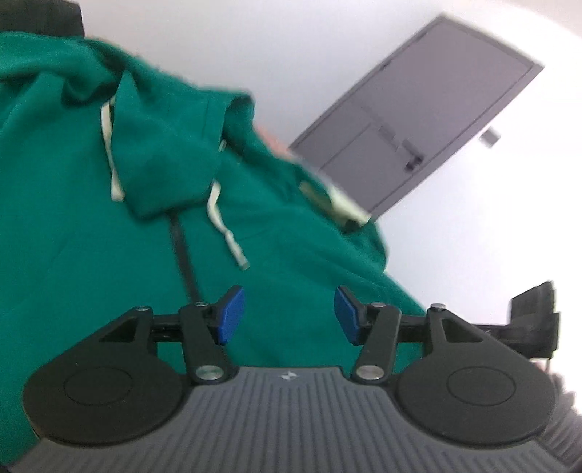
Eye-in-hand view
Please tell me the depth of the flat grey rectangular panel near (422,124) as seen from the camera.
Approximately 127cm.
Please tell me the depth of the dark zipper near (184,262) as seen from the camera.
Approximately 27cm.
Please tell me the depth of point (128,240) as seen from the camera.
Approximately 24cm.
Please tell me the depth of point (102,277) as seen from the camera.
Approximately 20cm.
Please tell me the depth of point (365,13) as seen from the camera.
Approximately 123cm.
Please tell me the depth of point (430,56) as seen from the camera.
Approximately 131cm.
